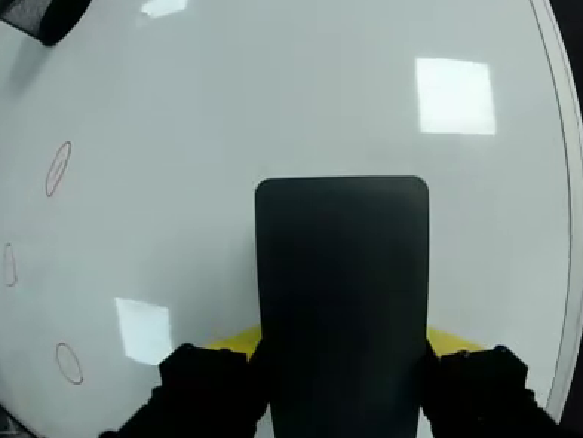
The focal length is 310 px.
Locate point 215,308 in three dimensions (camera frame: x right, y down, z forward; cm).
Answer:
(-4.1, 4.7, 15.9)

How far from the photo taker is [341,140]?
0.473 ft

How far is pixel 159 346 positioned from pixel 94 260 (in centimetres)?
7.0

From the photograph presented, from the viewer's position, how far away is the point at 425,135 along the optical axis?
0.447 ft

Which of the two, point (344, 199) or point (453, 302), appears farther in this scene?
point (453, 302)

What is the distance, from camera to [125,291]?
172 millimetres

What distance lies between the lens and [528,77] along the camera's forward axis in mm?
123

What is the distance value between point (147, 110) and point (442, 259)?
182 millimetres

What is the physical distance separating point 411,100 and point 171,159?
5.12 inches

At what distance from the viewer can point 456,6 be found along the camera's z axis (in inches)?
5.09

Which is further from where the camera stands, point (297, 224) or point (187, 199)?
point (187, 199)

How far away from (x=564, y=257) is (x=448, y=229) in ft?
0.251

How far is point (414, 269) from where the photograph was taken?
0.081 metres

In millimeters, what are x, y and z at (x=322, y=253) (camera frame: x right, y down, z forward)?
(8, 9, 84)

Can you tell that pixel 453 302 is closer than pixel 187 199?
Yes

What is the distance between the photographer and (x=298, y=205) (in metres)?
0.085

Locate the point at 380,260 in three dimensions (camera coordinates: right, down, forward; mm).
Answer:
(24, 11, 82)

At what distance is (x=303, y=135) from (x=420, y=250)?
0.089 meters

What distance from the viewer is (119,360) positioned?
0.177 m

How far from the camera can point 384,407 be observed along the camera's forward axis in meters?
0.082

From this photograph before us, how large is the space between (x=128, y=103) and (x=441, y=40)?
18.7cm
